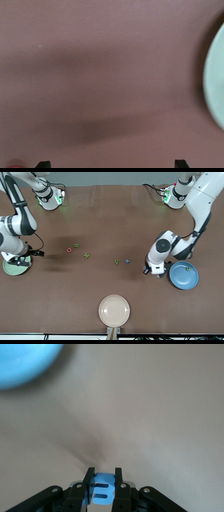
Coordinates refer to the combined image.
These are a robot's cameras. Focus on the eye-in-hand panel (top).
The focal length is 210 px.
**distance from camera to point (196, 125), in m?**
Depth: 0.279 m.

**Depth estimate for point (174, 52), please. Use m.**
I'd estimate 0.254 m.

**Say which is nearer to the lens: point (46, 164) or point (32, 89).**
The nearer one is point (46, 164).

